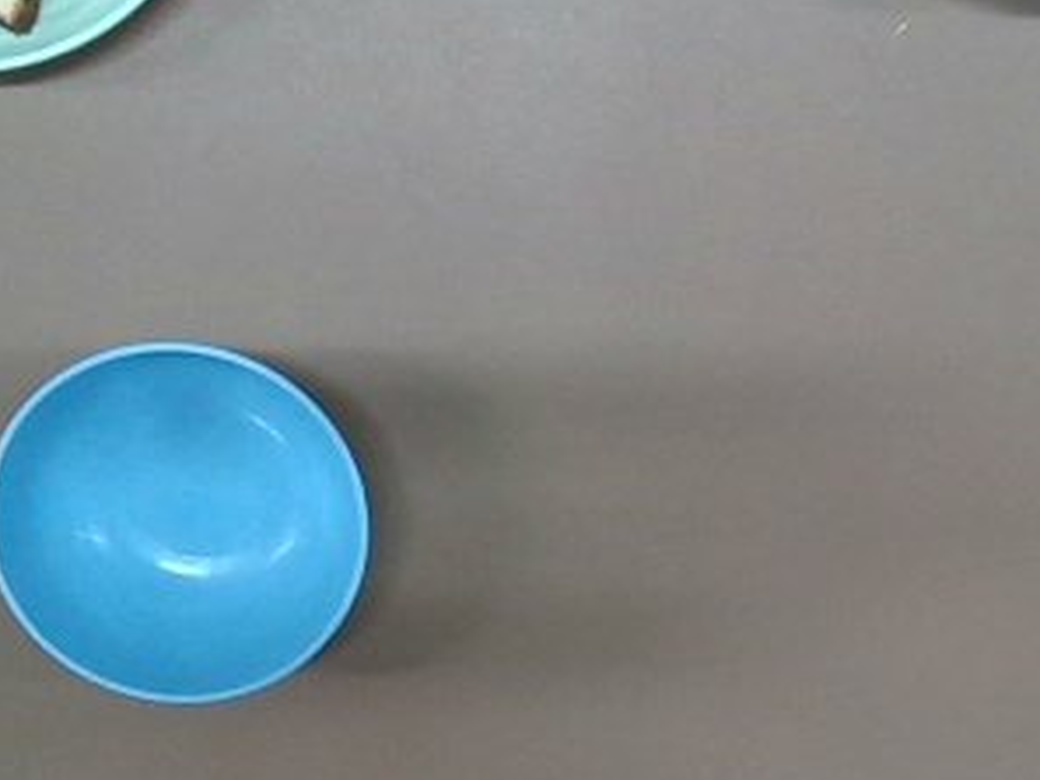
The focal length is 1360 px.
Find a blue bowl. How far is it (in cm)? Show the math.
Position in the image: (176, 501)
Opposite edges: (175, 344), (175, 701)
Size in pixels = 701 - 344 = 357 px
Actual size ~ 13.2 cm
Depth = focal length * actual size / size in pixels = 1360 * 13.2 / 357 = 50.3 cm
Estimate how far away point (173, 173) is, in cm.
50.4
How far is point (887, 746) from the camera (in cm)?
59.1
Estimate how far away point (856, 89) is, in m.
0.516
